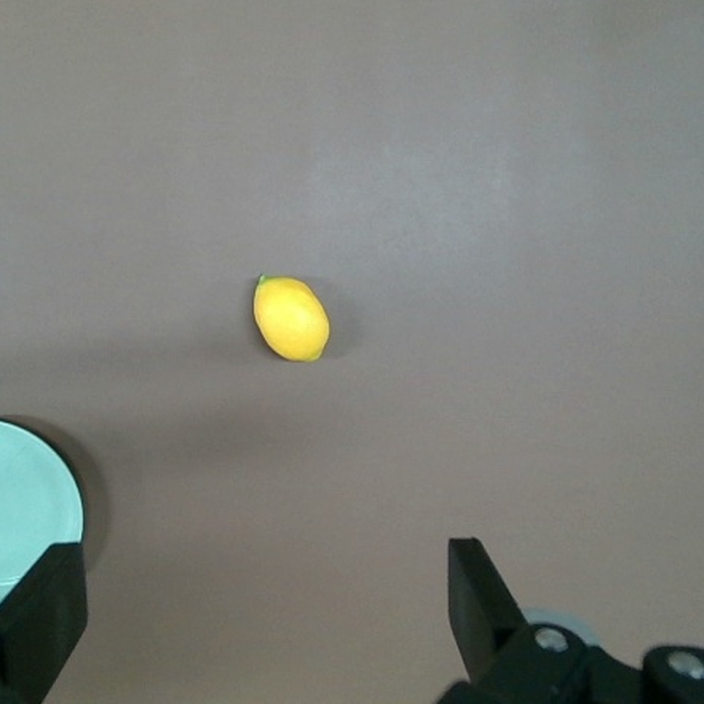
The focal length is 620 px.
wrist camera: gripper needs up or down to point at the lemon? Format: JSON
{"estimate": "up"}

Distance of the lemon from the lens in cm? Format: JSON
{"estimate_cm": 55.9}

